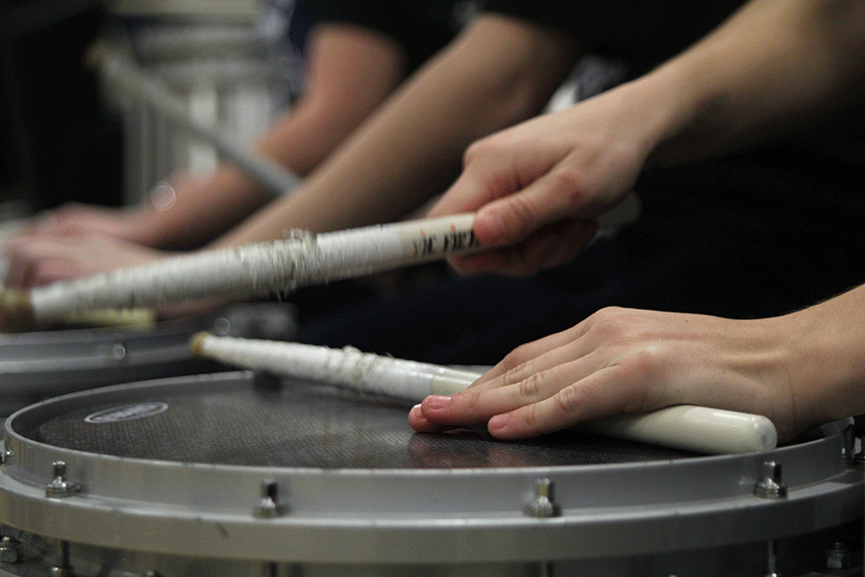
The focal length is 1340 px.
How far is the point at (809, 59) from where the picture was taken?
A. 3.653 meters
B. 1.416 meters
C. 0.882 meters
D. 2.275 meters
C.
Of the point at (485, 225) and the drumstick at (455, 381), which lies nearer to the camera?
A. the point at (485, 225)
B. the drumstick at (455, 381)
B.
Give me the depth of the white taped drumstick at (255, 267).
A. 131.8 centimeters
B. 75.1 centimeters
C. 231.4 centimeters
B.
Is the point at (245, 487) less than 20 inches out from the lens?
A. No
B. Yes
A.
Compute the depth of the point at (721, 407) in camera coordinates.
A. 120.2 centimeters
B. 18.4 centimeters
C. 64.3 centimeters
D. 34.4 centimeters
C.
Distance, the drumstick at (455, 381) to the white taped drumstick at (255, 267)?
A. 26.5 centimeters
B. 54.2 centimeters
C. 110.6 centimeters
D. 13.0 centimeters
D.
